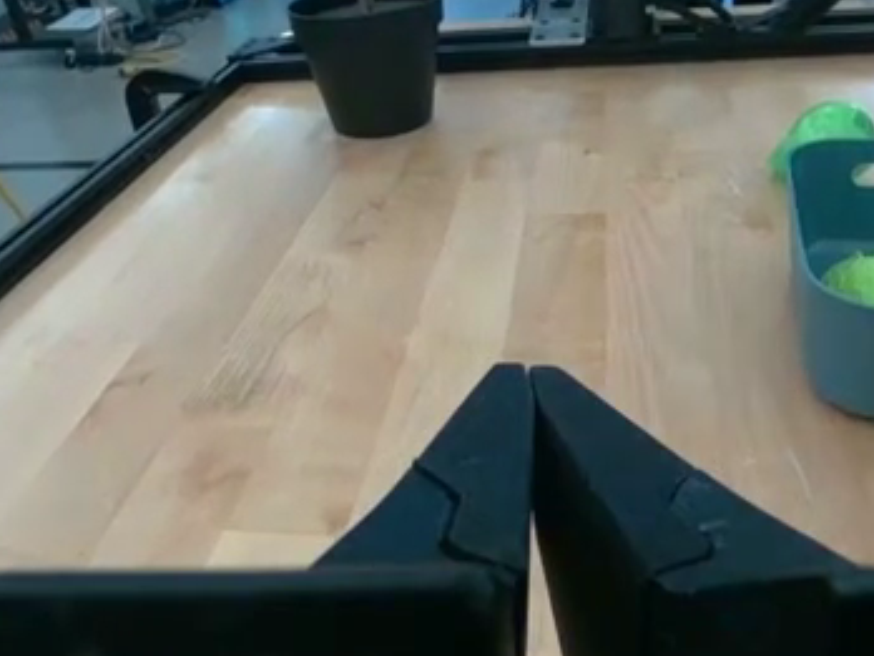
Q: How much farther forward along the approach axis is the lime-green produce seen at [837, 119] than the fingertips? Measure in cm. Just the number.
A: 37.5
Q: Compute the lateral displacement of the lime-green produce seen at [837, 119] from the center of the fingertips. Measure in cm.
A: right: 20.7
